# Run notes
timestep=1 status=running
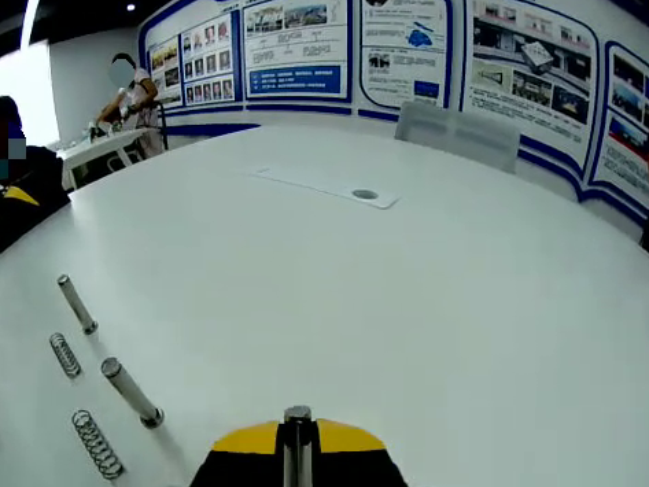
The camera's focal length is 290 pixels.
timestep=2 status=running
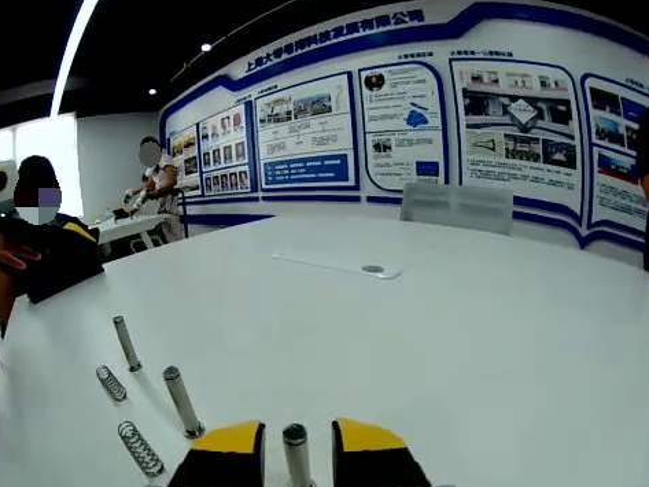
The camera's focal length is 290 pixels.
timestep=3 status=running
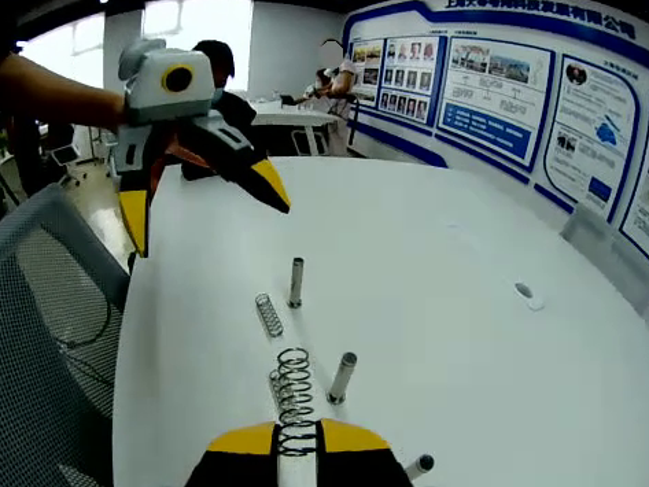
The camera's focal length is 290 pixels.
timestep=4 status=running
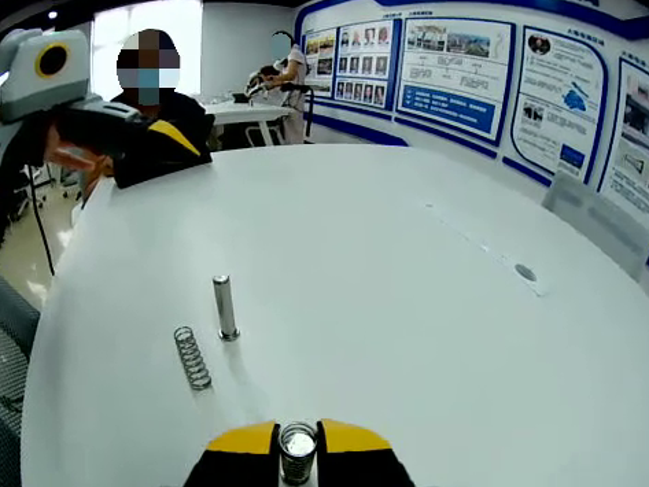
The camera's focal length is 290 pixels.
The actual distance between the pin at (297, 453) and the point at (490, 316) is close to 0.25 meters.
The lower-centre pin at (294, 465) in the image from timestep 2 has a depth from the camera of 0.11 meters.
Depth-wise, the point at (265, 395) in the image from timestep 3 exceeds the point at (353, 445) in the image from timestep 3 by 0.14 meters.
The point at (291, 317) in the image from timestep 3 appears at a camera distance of 0.30 meters.
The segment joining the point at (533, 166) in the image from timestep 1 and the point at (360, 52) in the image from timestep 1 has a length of 1.46 meters.
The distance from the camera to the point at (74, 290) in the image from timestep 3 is 0.23 meters.
